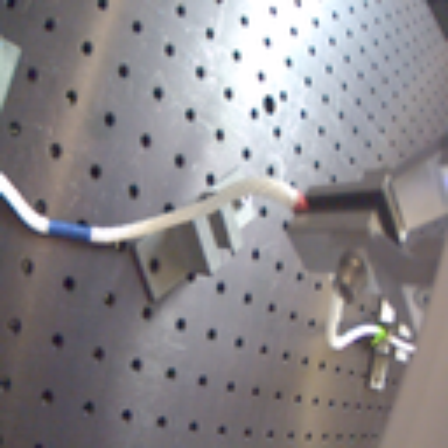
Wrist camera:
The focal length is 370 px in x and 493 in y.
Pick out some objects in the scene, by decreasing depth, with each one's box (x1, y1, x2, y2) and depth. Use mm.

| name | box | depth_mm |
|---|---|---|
| small metal clamp | [368, 298, 396, 392] | 359 |
| gray metal bracket | [133, 172, 256, 301] | 221 |

